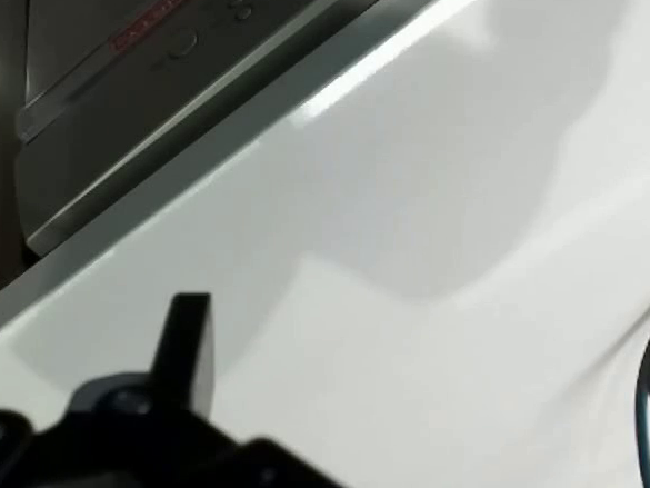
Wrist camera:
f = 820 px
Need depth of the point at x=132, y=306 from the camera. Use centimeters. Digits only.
47.2
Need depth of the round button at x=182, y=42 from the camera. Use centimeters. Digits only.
49.9
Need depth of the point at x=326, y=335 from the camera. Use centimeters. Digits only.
53.3
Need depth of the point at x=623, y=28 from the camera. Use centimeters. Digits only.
46.8
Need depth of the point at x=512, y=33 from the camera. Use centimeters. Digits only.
44.8
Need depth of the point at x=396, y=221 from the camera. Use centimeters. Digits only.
49.7
